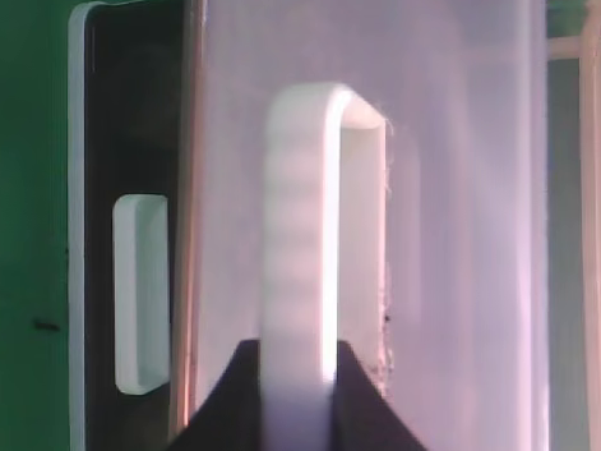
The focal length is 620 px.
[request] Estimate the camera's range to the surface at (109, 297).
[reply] 0.348 metres
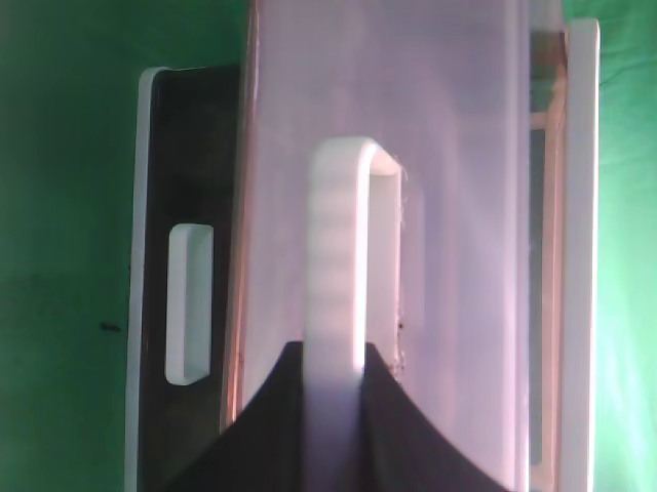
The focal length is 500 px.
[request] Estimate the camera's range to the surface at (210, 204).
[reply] 0.338 metres
